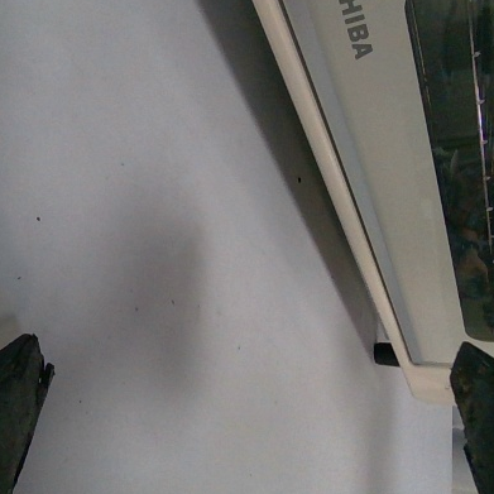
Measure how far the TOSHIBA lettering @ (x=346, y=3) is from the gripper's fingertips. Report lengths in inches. Distance is 4.9 inches.
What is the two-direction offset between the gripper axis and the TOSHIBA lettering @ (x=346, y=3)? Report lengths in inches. Go 1.5 inches to the right and 2.4 inches up.
